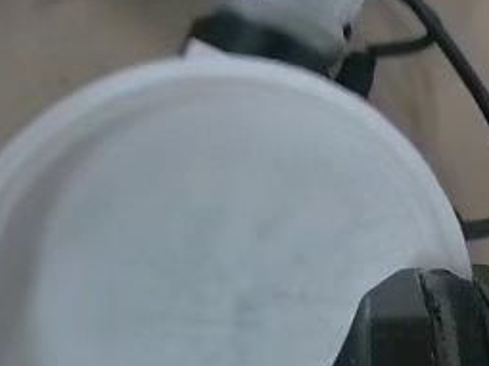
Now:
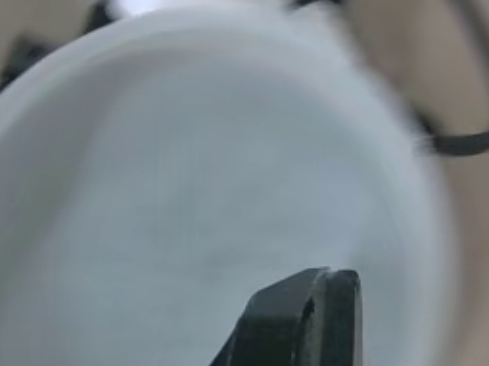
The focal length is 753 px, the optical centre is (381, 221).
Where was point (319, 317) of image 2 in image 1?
on the gripper
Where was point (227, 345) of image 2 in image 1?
on the gripper
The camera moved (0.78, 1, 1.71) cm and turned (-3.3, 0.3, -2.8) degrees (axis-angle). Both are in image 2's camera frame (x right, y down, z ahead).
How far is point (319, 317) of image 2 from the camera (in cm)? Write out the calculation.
In image 1: it moves with the camera, so can't triangulate
Depth by eye ≈ 8.1 cm
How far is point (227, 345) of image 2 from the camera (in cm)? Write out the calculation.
In image 1: it moves with the camera, so can't triangulate
Depth by eye ≈ 7.3 cm
